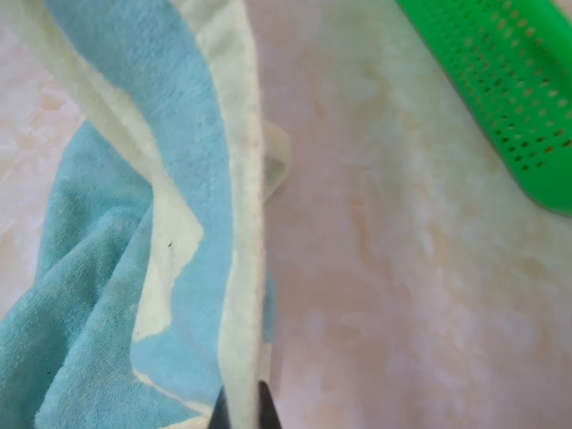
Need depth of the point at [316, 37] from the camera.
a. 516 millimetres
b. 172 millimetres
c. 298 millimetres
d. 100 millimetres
c. 298 millimetres
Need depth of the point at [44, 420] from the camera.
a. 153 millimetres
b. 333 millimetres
a. 153 millimetres
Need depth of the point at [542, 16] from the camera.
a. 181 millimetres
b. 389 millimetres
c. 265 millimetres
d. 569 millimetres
a. 181 millimetres
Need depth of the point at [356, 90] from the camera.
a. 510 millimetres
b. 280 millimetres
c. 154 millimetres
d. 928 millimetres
b. 280 millimetres
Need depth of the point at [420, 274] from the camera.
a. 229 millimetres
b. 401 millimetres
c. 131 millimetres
a. 229 millimetres
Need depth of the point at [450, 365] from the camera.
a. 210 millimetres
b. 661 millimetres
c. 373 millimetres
a. 210 millimetres
